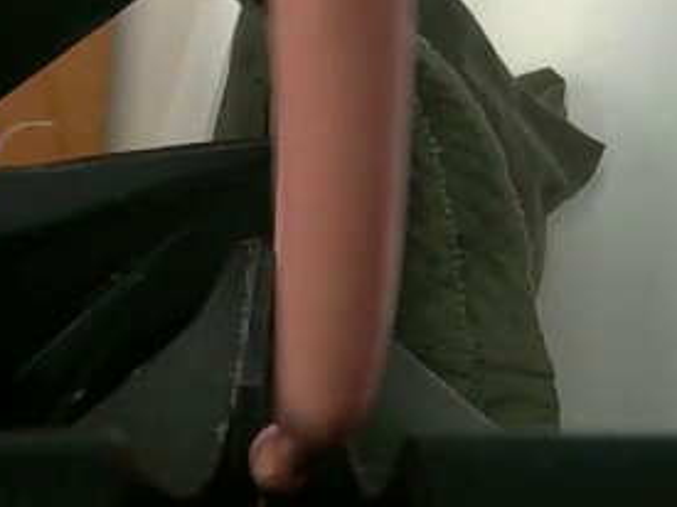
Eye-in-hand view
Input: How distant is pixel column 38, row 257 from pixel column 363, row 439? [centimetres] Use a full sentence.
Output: Between pixel column 363, row 439 and pixel column 38, row 257, the distance is 7.2 cm.
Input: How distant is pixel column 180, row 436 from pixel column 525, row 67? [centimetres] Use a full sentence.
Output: Between pixel column 525, row 67 and pixel column 180, row 436, the distance is 51.4 cm.
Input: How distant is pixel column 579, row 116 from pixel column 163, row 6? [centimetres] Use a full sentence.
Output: Between pixel column 163, row 6 and pixel column 579, row 116, the distance is 28.5 cm.
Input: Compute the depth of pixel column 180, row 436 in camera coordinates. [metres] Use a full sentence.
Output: Pixel column 180, row 436 has a depth from the camera of 0.079 m.
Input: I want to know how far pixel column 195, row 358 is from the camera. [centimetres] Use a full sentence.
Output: Pixel column 195, row 358 sits 10.0 cm from the camera.
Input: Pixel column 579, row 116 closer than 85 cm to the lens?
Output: yes
